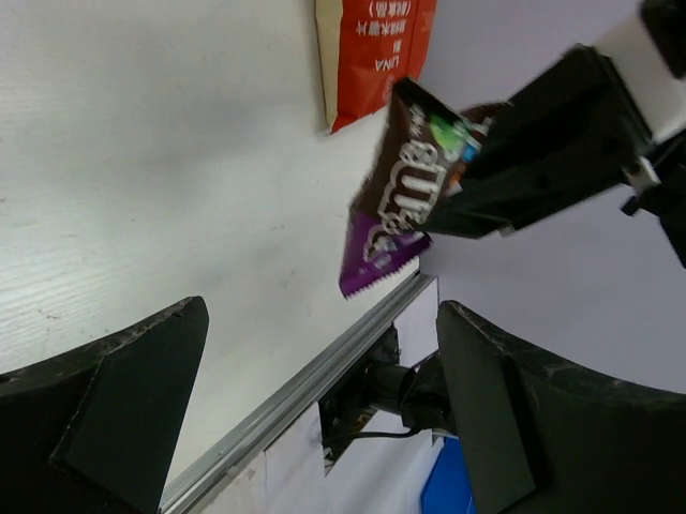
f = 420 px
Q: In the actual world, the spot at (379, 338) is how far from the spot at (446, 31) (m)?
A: 0.467 m
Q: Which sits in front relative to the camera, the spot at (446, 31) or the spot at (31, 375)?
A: the spot at (31, 375)
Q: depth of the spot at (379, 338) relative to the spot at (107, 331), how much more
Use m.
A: 0.328 m
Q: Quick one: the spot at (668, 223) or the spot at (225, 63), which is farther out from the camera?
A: the spot at (225, 63)
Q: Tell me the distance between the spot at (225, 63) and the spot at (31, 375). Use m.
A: 0.305 m
